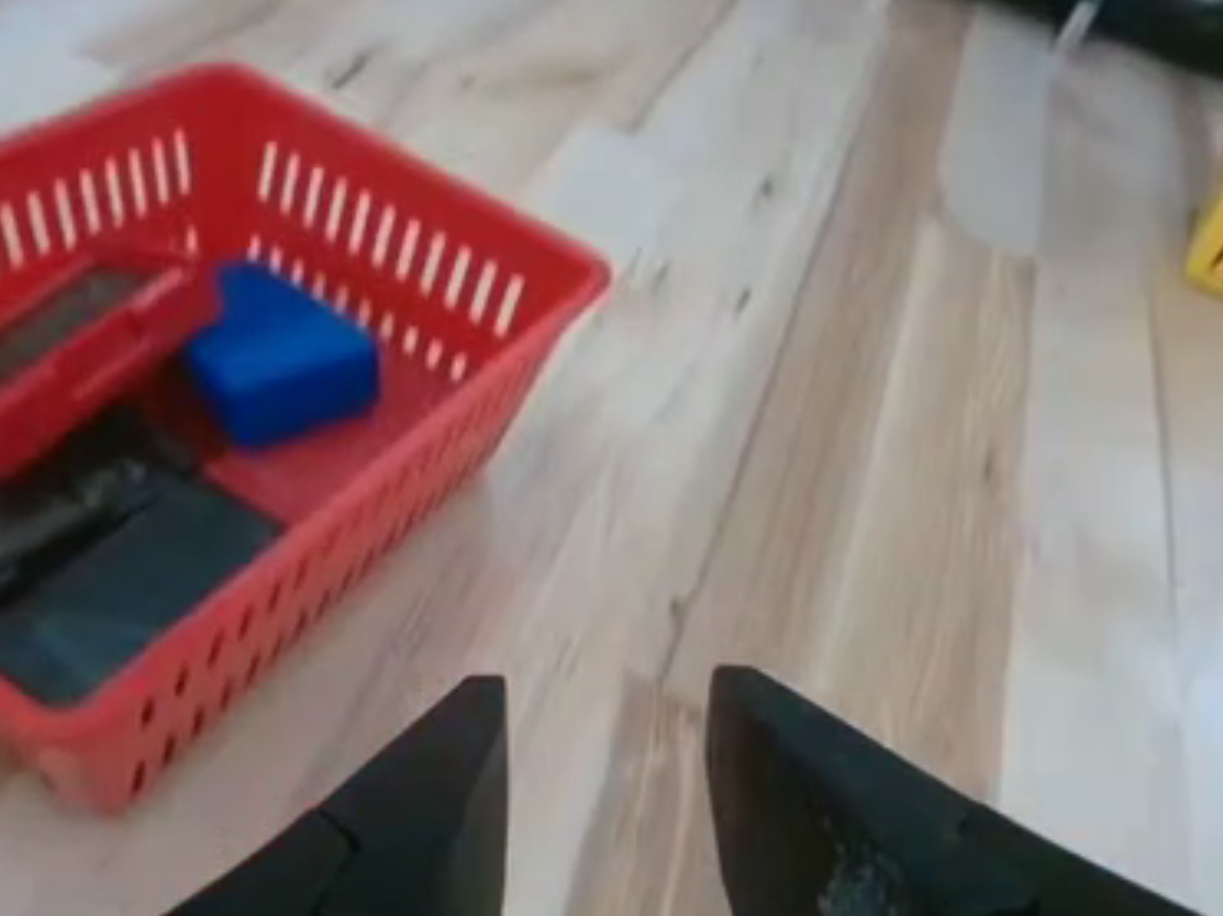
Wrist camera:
how wide would u say the blue block is
[A] 6.7 centimeters [B] 3.8 centimeters [C] 2.1 centimeters
-> [B] 3.8 centimeters
Depth estimate for the blue block, please.
[A] 47.7 centimeters [B] 101.8 centimeters [C] 22.3 centimeters
-> [C] 22.3 centimeters
